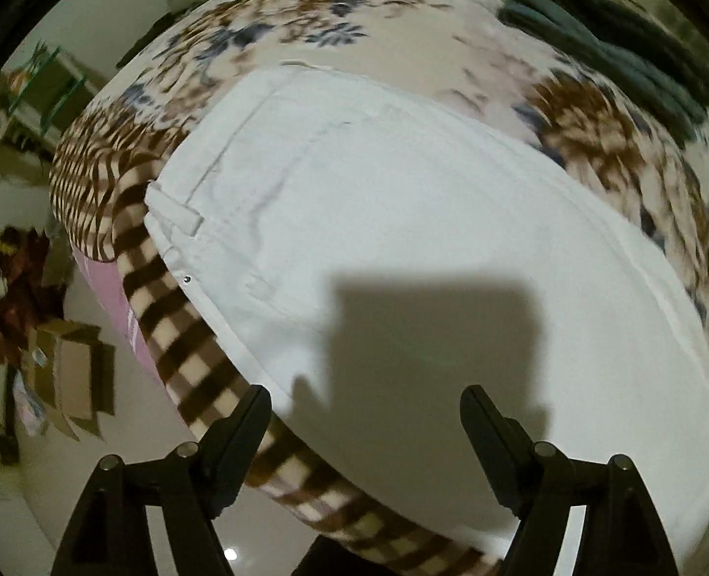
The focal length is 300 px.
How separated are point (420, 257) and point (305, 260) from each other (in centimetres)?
6.4

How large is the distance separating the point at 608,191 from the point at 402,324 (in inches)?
8.04

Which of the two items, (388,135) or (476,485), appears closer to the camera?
(476,485)

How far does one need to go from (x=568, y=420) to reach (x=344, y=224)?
0.587 ft

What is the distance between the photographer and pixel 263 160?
192 mm

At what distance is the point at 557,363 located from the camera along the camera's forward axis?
0.14 meters

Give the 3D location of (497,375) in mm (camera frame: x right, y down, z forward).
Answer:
(77, 46, 148)

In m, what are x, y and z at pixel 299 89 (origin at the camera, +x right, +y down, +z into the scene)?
(-0.045, -0.160, 0.206)

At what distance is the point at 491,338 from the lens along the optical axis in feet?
0.50

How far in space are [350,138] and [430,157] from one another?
0.06 m

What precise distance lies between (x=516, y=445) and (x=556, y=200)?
0.17 metres

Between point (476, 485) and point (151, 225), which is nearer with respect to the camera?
point (476, 485)

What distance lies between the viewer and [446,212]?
0.567 ft

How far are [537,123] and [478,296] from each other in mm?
159

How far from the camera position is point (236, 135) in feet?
0.66

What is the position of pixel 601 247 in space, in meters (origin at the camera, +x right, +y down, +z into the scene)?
(0.171, -0.032, 0.160)

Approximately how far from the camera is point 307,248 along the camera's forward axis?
0.17 metres

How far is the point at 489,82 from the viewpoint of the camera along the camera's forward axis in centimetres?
19.6

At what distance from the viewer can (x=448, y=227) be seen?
0.17 m

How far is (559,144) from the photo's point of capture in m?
0.18
